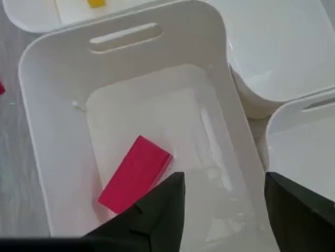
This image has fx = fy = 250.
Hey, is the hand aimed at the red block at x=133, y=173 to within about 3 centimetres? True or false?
False

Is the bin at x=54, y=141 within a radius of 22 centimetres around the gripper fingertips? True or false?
True

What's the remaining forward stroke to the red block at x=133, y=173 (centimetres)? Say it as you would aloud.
Eight centimetres

